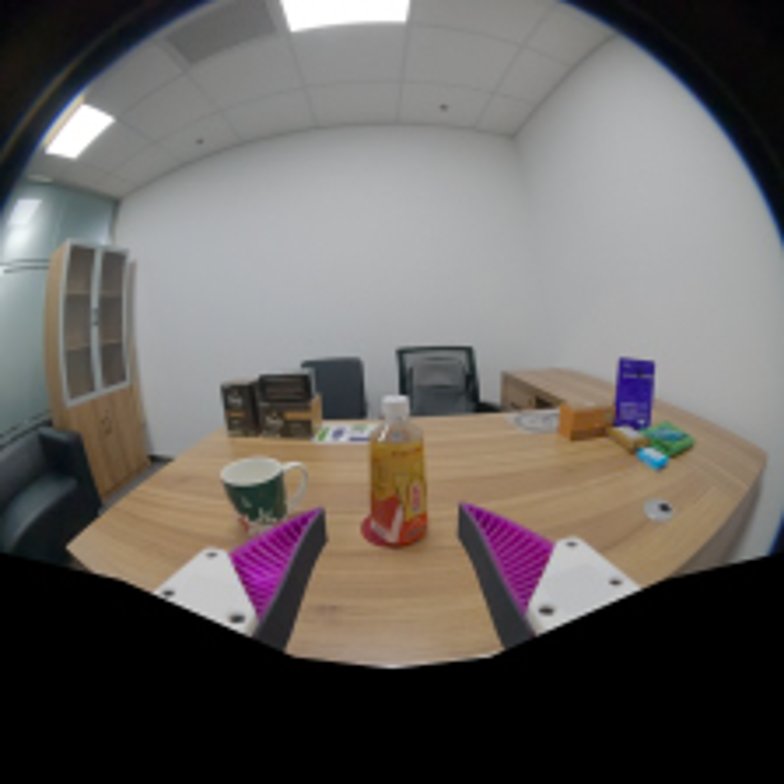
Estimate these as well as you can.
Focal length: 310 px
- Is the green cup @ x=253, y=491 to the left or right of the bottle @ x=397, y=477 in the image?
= left
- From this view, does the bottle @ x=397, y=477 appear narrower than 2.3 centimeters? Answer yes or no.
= No
